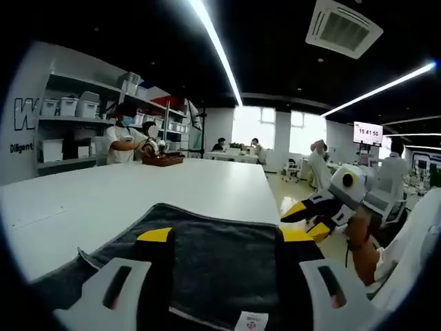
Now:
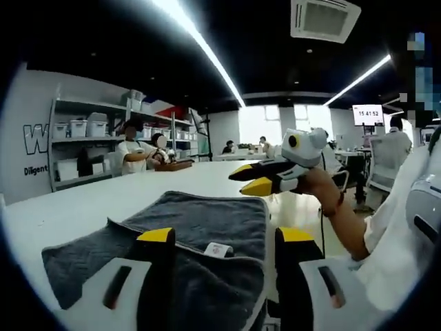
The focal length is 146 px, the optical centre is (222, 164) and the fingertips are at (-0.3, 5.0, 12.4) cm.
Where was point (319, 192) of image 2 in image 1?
[353, 229]
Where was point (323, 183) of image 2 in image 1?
[357, 220]
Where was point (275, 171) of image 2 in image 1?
[325, 211]
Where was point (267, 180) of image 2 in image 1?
[325, 227]
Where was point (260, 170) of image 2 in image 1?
[311, 209]
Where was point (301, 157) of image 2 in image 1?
[352, 199]
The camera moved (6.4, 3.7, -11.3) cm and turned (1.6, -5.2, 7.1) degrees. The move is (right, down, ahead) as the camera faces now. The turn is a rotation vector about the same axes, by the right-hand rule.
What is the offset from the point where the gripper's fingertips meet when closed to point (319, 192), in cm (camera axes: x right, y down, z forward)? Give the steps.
In image 1: (353, 229)
Lens distortion: too large to triangulate
Estimated depth ~ 26.0 cm
Right of the camera ~ 20.8 cm
Down from the camera ~ 6.0 cm
Offset = (right, down, depth) - fingertips = (20.8, 6.0, 26.0) - (-0.3, 5.0, 12.4) = (21.1, 1.0, 13.6) cm
If I closed now, would that point be between the fingertips? no
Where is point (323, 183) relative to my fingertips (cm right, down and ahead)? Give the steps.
In image 1: (357, 220)
Lens distortion: too large to triangulate
Estimated depth ~ 25.3 cm
Right of the camera ~ 21.3 cm
Down from the camera ~ 4.0 cm
Offset = (right, down, depth) - fingertips = (21.3, 4.0, 25.3) - (-0.3, 5.0, 12.4) = (21.6, -1.0, 12.9) cm
If I closed now, would that point be between the fingertips? no
